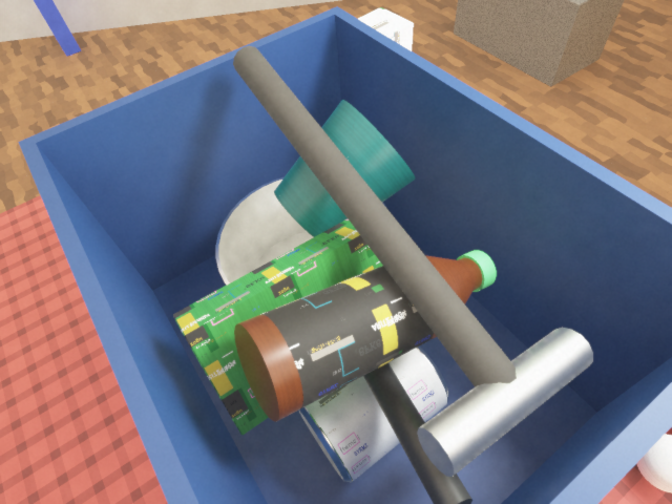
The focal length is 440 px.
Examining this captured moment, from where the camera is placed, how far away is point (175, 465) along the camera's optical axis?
0.636ft

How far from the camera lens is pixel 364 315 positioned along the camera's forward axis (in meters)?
0.27

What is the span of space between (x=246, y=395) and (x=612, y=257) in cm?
26.2

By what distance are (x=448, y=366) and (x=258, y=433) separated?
191 mm

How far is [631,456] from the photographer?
0.18 m

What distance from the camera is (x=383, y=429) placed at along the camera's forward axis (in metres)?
0.34

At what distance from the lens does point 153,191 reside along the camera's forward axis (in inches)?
16.77

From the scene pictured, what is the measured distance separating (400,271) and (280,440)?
0.742 ft

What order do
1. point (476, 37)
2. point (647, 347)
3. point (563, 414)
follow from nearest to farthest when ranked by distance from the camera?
point (647, 347) < point (563, 414) < point (476, 37)

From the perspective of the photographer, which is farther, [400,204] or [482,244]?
[400,204]

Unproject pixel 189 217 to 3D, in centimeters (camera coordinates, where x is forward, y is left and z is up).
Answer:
(47.3, 15.6, 3.6)

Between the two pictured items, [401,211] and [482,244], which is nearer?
[482,244]

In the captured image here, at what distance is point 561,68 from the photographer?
2.13m

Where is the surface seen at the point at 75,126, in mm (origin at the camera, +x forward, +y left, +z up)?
(345, 203, 98)

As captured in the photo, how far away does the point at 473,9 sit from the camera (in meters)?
2.34

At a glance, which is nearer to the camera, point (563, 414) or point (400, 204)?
point (563, 414)

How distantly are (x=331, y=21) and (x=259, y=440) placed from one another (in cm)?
39.6

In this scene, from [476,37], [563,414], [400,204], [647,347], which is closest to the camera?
[647,347]

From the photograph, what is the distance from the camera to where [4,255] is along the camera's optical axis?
56.4 centimetres

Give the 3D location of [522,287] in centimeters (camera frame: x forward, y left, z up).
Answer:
(39.4, -16.5, -3.1)

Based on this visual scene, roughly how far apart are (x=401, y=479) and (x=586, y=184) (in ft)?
0.90

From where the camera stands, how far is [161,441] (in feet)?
0.66

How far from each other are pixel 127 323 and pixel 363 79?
31.0cm
